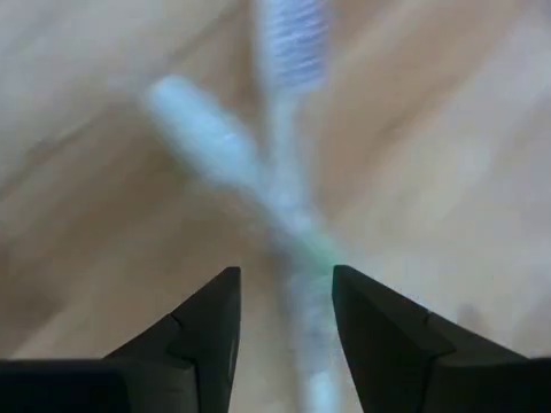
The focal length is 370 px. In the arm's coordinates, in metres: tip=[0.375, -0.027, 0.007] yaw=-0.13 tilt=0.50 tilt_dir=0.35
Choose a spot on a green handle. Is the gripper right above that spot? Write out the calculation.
Green handle: pixel (319, 252)
Going straight down, the gripper lands at: (267, 262)
Error right in the image ~ 0.022 m
Error up in the image ~ 0.001 m
Image right, in the arm's axes = (cos(yaw), sin(yaw)) = (cos(-0.13), sin(-0.13)) = (0.992, -0.130)
Image up, in the arm's axes = (-sin(yaw), cos(yaw)) = (0.130, 0.992)
Move = error right * image right + error up * image up = 0.022 * (0.992, -0.130) + 0.001 * (0.130, 0.992) = (0.022, -0.002) m
New position = tip + move = (0.375, -0.027) + (0.022, -0.002) = (0.397, -0.029) m
Distance to move = sqrt(0.022**2 + (-0.002)**2) = 0.022 m
Lined up (within 0.02 m)? 0.022 >= 0.02, so no
